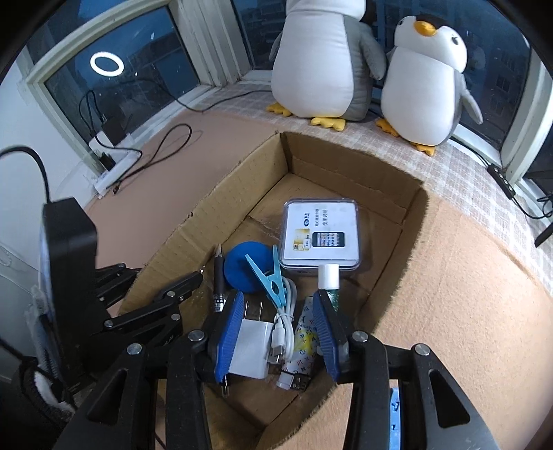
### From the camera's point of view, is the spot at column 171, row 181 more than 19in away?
No.

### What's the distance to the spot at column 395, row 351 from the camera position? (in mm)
Approximately 69mm.

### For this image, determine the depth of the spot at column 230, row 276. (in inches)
Approximately 7.6in.

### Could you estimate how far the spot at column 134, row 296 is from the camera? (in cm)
Approximately 16.0cm.

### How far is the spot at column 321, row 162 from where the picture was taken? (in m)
Approximately 0.218m.

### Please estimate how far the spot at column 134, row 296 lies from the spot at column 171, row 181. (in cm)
Approximately 21.3cm.

